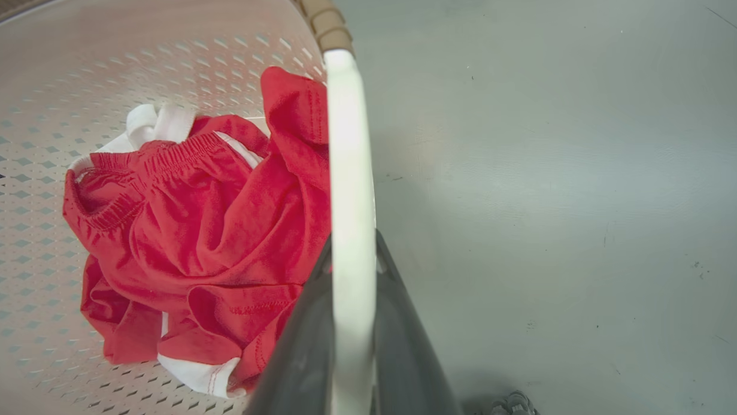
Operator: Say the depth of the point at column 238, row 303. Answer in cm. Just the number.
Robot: 17.4
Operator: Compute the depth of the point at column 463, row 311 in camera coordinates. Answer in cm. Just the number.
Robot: 31.1
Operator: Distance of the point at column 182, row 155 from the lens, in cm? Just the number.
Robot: 19.1
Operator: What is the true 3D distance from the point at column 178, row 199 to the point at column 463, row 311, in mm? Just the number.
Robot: 280
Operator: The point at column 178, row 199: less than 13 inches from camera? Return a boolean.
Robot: True
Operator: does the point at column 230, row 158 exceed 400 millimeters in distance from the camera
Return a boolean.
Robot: False
